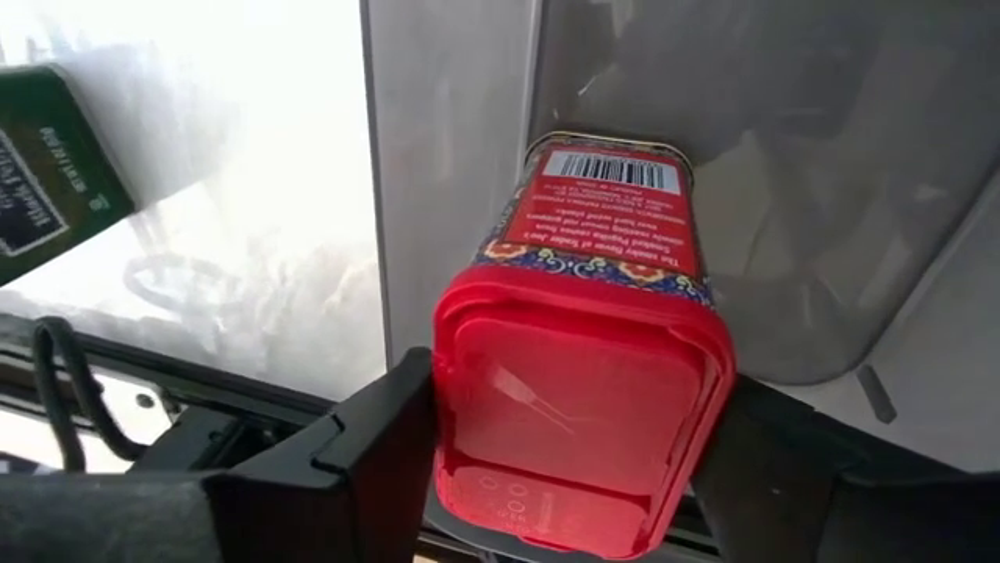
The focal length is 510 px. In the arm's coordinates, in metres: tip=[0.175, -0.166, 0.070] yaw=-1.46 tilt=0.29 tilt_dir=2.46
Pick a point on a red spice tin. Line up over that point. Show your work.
Red spice tin: at (586, 408)
Where the gripper would land: (550, 376)
Error right in the image ~ 0.009 m
Error up in the image ~ 0.016 m (measured in the arm's xy plane; from this camera angle, the point appears below the landing spot)
Image right, in the arm's axes = (cos(yaw), sin(yaw)) = (cos(-1.46), sin(-1.46)) = (0.111, -0.994)
Image up, in the arm's axes = (-sin(yaw), cos(yaw)) = (0.994, 0.111)
Move = error right * image right + error up * image up = 0.009 * (0.111, -0.994) + 0.016 * (0.994, 0.111) = (0.017, -0.007) m
New position = tip + move = (0.175, -0.166) + (0.017, -0.007) = (0.192, -0.173) m
Distance to move = sqrt(0.017**2 + (-0.007)**2) = 0.018 m
Already lined up (within 0.02 m)? 0.018 < 0.02, so yes
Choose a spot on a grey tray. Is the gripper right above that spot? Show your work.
Grey tray: at (875, 186)
Where the gripper would land: (550, 376)
Error right in the image ~ 0.084 m
Error up in the image ~ 0.022 m
Image right, in the arm's axes = (cos(yaw), sin(yaw)) = (cos(-1.46), sin(-1.46)) = (0.111, -0.994)
Image up, in the arm's axes = (-sin(yaw), cos(yaw)) = (0.994, 0.111)
Move = error right * image right + error up * image up = 0.084 * (0.111, -0.994) + 0.022 * (0.994, 0.111) = (0.031, -0.081) m
New position = tip + move = (0.175, -0.166) + (0.031, -0.081) = (0.206, -0.247) m
Distance to move = sqrt(0.031**2 + (-0.081)**2) = 0.087 m
Lined up (within 0.02 m)? 0.087 >= 0.02, so no
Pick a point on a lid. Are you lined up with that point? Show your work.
Lid: at (450, 415)
Where the gripper would land: (550, 376)
Error right in the image ~ -0.014 m
Error up in the image ~ 0.011 m (measured in the arm's xy plane; from this camera angle, the point appears below the landing spot)
Image right, in the arm's axes = (cos(yaw), sin(yaw)) = (cos(-1.46), sin(-1.46)) = (0.111, -0.994)
Image up, in the arm's axes = (-sin(yaw), cos(yaw)) = (0.994, 0.111)
Move = error right * image right + error up * image up = -0.014 * (0.111, -0.994) + 0.011 * (0.994, 0.111) = (0.009, 0.015) m
New position = tip + move = (0.175, -0.166) + (0.009, 0.015) = (0.184, -0.151) m
Distance to move = sqrt(0.009**2 + 0.015**2) = 0.017 m
Lined up (within 0.02 m)? 0.017 < 0.02, so yes
